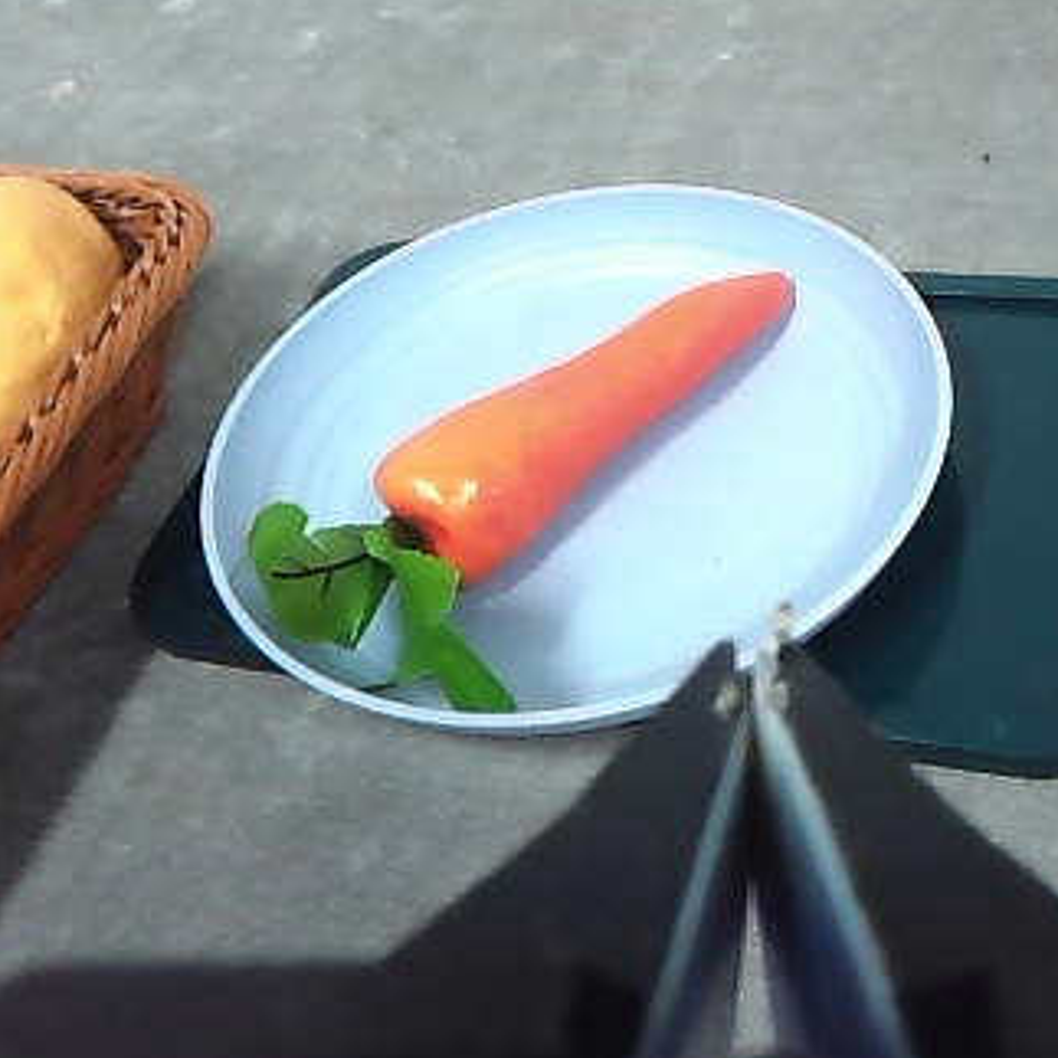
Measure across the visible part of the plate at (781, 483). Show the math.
Actual size ≈ 19.8 cm
Edge pixels: (237, 618), (913, 292)
Size in pixels = sqrt((913 - 237)^2 + (618 - 292)^2) = 751 px
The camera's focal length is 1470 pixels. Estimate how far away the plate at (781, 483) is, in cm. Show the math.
Depth = focal length * actual size / size in pixels = 1470 * 19.8 / 751 = 38.8 cm
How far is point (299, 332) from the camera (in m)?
0.436
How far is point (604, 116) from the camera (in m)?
0.562
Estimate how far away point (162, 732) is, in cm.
38.1
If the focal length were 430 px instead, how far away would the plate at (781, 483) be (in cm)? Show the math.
Depth = focal length * actual size / size in pixels = 430 * 19.8 / 751 = 11.3 cm
